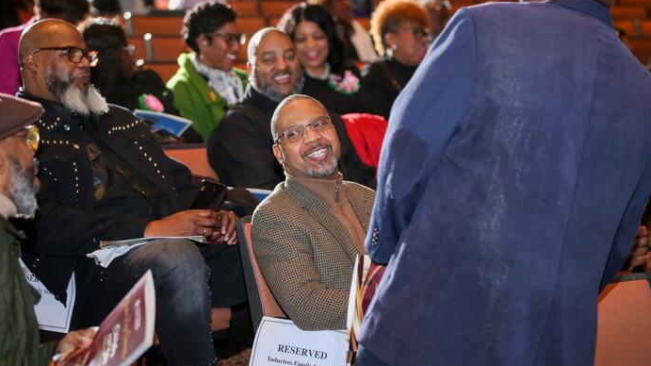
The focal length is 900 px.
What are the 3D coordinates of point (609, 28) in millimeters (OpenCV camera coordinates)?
(698, -379, 2211)

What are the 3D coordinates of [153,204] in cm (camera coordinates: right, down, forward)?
(-71, 9, 372)

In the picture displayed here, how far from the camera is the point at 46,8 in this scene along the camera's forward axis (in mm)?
5165

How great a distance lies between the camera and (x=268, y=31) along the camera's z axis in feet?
15.5

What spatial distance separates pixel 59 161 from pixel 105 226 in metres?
0.34

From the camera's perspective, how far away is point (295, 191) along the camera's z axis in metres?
3.17

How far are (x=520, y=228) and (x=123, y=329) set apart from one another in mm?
916

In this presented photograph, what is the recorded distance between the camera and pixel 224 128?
14.4 ft

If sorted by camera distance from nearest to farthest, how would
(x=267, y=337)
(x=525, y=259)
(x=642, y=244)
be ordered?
(x=525, y=259), (x=267, y=337), (x=642, y=244)

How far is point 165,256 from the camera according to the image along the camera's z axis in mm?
3162

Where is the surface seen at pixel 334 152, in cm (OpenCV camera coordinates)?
(3, -11, 329)

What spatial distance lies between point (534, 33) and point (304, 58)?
3388mm

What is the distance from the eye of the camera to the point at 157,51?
23.0 ft

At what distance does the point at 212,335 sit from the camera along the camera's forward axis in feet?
11.3

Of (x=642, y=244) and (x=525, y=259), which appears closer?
(x=525, y=259)

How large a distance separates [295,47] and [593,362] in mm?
3211

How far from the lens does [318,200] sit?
3163mm

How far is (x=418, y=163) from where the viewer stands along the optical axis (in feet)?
6.71

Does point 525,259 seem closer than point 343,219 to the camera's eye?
Yes

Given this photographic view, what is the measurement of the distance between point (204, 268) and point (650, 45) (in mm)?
7694

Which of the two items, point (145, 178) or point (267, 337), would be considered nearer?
point (267, 337)

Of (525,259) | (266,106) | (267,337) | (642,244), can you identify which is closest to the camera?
(525,259)

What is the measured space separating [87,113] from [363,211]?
1.26m
